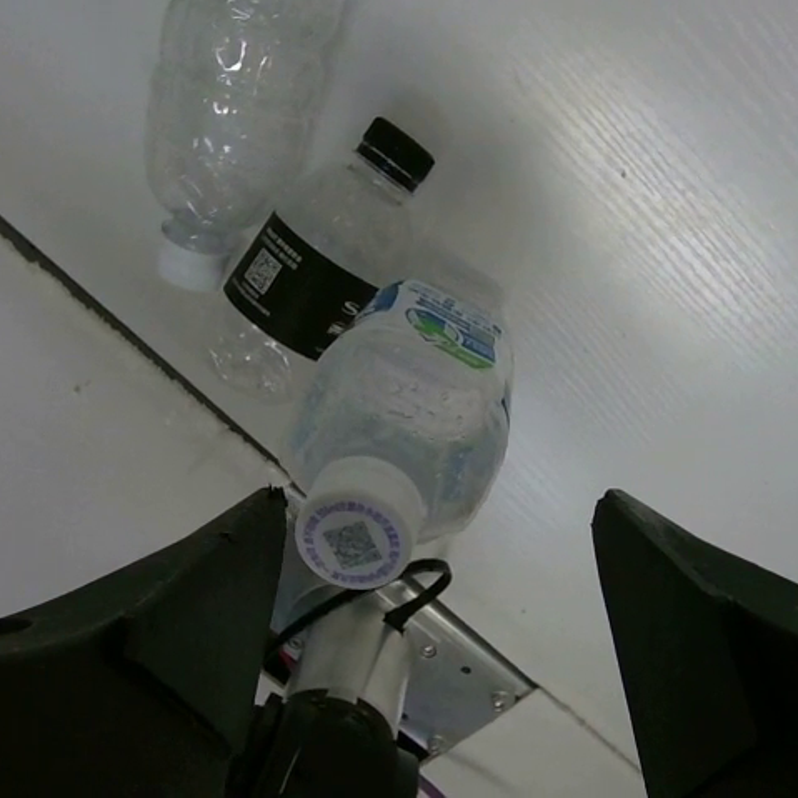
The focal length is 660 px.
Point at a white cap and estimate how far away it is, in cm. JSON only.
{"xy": [362, 515], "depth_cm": 15.5}
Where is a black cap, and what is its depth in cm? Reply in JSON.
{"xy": [402, 160], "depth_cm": 28.0}
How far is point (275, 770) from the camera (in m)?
0.262
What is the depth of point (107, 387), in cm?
36.4
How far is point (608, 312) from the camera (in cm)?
32.3
